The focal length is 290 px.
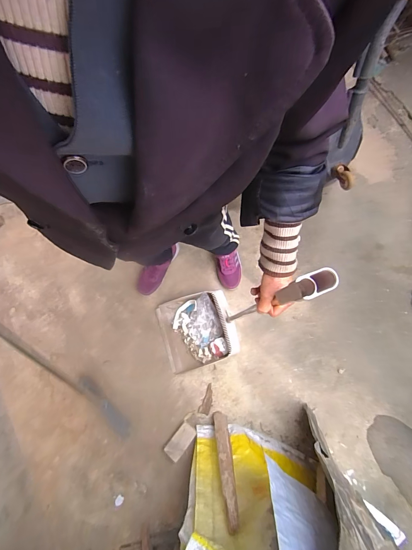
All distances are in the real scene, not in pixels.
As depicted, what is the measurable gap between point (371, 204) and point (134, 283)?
1.02 metres

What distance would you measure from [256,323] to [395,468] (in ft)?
2.13

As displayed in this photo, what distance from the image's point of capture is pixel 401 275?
3.563ft

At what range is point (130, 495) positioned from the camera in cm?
92.1

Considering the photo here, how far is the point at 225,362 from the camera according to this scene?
1.07 m

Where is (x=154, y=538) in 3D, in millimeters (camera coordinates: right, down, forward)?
(-158, 798, 874)

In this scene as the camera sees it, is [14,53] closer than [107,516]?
Yes

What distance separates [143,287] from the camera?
109.2cm

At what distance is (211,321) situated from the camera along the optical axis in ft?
3.52

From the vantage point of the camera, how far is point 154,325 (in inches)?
42.63

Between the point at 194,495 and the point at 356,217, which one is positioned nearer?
the point at 194,495

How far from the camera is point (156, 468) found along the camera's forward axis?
94.0cm

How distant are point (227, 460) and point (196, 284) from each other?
1.949ft

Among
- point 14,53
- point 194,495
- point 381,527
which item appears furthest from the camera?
point 381,527

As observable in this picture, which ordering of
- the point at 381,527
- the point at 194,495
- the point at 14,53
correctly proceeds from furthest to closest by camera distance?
the point at 381,527, the point at 194,495, the point at 14,53

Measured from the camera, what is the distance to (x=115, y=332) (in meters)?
1.06

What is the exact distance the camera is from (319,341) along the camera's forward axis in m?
1.08

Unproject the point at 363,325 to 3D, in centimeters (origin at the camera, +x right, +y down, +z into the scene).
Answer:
(60.1, 19.2, 109.9)

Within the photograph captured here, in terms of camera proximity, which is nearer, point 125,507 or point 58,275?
point 125,507

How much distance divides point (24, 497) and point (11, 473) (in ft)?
0.27

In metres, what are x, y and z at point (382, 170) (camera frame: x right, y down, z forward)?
(0.752, -0.446, 1.227)

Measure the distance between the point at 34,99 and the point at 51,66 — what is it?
2.3 centimetres

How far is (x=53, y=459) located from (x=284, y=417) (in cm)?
78.6
